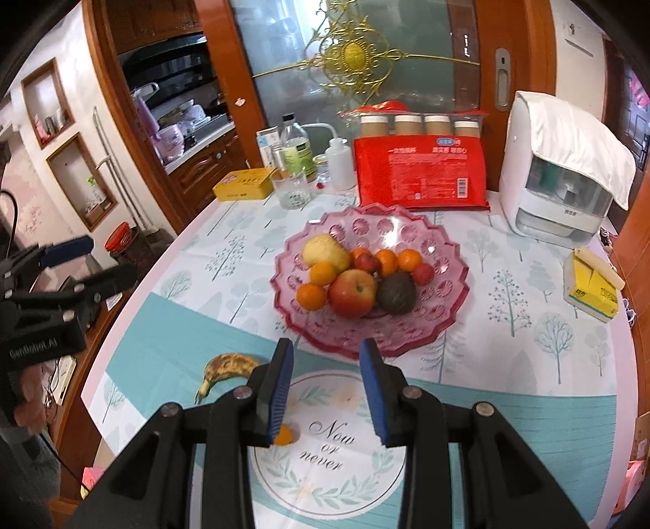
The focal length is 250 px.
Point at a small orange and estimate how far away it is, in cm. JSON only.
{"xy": [283, 440], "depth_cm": 25.3}
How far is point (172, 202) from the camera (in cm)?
115.7
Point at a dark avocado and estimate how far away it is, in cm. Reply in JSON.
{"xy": [397, 292], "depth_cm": 31.9}
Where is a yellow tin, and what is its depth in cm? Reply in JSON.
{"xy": [244, 184], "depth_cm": 62.4}
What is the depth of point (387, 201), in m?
0.475
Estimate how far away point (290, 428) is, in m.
0.279
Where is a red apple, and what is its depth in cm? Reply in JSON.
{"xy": [352, 292], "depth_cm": 32.7}
